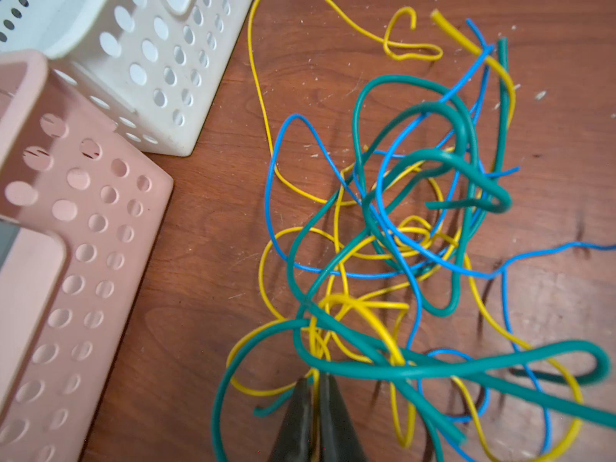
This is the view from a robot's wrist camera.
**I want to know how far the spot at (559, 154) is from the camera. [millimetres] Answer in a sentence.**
Seen from the camera, the spot at (559, 154) lies at a depth of 120 mm.

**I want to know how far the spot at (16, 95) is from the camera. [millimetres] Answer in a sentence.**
Seen from the camera, the spot at (16, 95) lies at a depth of 98 mm.

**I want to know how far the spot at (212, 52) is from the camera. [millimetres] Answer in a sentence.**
Seen from the camera, the spot at (212, 52) lies at a depth of 177 mm.

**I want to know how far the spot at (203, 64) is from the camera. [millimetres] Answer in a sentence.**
Seen from the camera, the spot at (203, 64) lies at a depth of 174 mm.

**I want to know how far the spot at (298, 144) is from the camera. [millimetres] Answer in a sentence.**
Seen from the camera, the spot at (298, 144) lies at a depth of 163 mm.

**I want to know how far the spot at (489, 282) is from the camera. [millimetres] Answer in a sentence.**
Seen from the camera, the spot at (489, 282) lies at a depth of 112 mm.

